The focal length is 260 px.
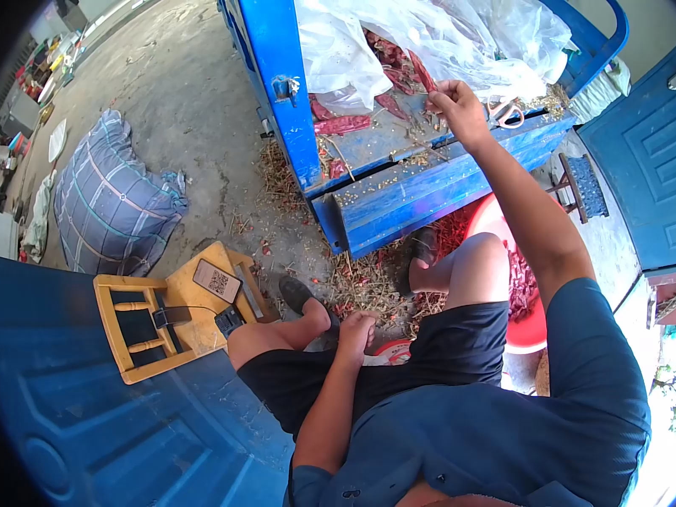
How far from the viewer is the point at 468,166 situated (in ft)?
1.704

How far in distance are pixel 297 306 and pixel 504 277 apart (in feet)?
2.202

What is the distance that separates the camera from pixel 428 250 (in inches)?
36.83

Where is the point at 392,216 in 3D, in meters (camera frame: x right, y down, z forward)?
(0.121, -0.081, 0.566)

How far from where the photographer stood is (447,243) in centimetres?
98.6

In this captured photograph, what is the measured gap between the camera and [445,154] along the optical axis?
0.447 metres

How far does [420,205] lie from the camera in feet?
1.952

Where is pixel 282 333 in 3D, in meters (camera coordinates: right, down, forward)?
(-0.130, 0.184, 0.569)

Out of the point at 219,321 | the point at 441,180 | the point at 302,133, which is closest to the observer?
the point at 302,133

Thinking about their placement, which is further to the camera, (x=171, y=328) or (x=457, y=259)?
(x=171, y=328)

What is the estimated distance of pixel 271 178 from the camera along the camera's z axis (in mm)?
1058

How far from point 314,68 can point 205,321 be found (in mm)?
698

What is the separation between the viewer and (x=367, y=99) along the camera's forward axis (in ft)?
1.137

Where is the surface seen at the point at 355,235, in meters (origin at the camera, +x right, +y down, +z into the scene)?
(0.039, -0.039, 0.563)

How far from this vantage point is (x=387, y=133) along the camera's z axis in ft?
1.480

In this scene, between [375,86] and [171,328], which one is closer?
[375,86]

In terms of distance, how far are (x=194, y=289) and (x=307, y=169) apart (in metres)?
0.554

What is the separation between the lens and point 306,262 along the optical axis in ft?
3.292

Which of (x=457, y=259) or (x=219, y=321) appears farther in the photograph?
(x=219, y=321)

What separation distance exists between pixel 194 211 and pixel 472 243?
1.121 m

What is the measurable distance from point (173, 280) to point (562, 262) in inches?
36.94

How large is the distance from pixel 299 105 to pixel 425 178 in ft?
1.034

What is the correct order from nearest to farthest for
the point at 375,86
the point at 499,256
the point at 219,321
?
1. the point at 375,86
2. the point at 499,256
3. the point at 219,321
